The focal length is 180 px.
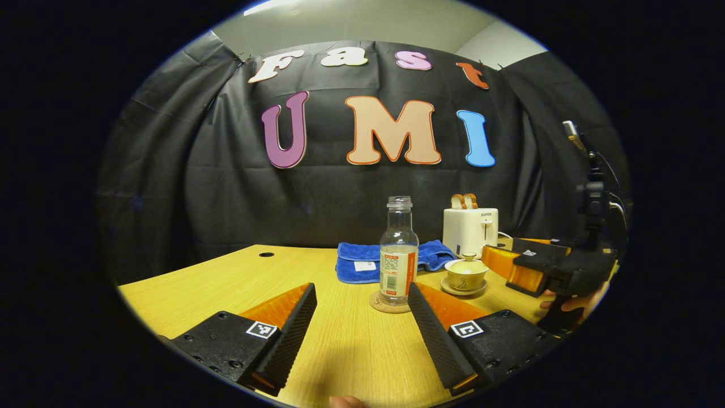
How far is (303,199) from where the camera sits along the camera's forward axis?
2.195ft

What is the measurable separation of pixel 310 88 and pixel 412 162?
1.880 feet

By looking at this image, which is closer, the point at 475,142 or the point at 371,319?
the point at 371,319

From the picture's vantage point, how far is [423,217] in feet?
2.17

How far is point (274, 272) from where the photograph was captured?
0.42m

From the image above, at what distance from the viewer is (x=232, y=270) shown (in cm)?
39.5

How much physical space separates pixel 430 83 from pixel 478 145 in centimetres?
40.0

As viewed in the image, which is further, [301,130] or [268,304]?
[301,130]

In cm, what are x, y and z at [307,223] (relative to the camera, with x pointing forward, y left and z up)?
(68.8, 21.2, -7.4)

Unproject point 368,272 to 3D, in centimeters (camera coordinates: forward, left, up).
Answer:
(41.4, -1.8, -18.0)

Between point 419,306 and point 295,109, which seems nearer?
point 419,306

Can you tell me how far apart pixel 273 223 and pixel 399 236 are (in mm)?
592

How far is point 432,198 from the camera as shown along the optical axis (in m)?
0.66

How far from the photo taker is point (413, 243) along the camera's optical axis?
0.881 feet

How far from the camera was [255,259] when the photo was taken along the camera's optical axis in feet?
1.71

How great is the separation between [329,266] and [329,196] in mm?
293

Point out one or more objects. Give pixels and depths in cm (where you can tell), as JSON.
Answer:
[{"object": "small white tag", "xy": [365, 266], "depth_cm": 44.8}, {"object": "water bottle", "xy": [399, 256]}, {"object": "toaster", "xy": [469, 231], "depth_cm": 45.0}, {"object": "coaster", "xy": [388, 302], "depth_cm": 27.5}]

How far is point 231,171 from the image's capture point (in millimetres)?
626
